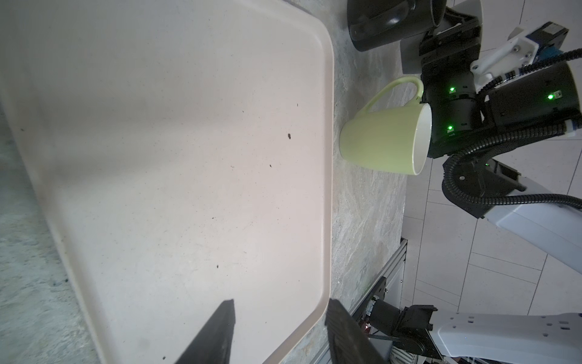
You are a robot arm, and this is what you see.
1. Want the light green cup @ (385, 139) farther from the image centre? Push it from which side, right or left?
left
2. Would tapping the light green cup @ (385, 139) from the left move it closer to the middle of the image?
no
